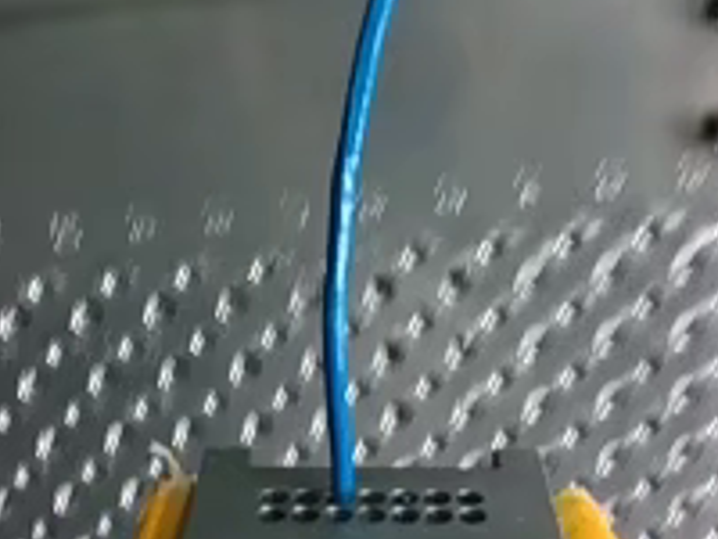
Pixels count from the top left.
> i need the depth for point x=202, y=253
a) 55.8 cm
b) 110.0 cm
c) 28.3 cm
c
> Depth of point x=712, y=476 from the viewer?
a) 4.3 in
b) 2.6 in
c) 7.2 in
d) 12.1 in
d
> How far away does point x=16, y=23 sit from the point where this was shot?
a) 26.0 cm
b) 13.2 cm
a
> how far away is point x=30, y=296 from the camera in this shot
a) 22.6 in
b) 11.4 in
b
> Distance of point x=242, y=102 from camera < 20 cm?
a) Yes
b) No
b
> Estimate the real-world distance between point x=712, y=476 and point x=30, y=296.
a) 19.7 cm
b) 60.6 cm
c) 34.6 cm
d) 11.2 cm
a
